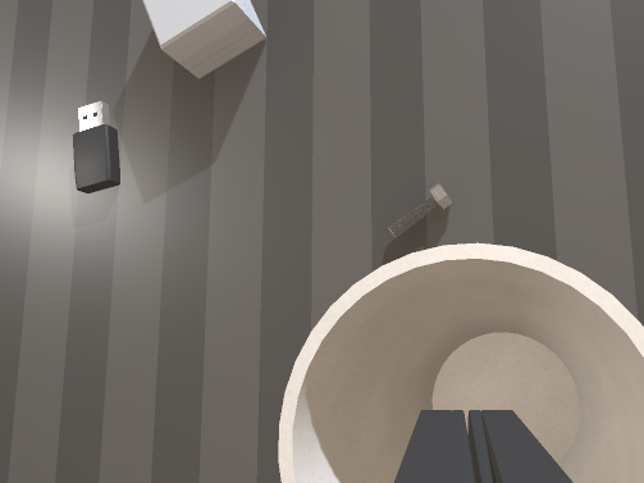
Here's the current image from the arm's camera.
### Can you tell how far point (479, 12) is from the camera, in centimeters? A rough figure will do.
It's 21 cm away.

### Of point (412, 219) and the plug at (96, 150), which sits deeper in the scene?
The plug at (96, 150) is farther.

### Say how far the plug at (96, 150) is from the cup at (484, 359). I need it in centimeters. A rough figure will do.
The distance is about 18 cm.

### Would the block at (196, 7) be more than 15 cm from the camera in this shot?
yes

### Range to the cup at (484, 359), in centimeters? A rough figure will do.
Roughly 18 cm.

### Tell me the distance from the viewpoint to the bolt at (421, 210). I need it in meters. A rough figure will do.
The depth is 0.20 m.

